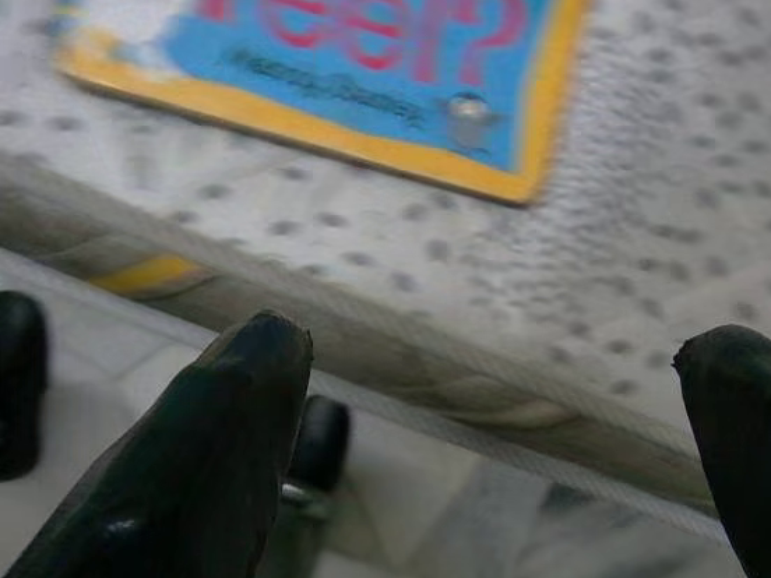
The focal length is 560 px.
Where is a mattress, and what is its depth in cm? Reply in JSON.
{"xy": [700, 203], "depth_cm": 22.6}
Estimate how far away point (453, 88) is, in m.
0.206
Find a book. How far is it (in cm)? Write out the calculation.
Position in the image: (349, 62)
Endpoints: (123, 98), (566, 98)
Size in pixels = 566 - 123 = 443 px
Actual size: about 16.1 cm
Depth = focal length * actual size / size in pixels = 560 * 16.1 / 443 = 20.4 cm
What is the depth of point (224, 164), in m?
0.200
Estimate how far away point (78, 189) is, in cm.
19.4
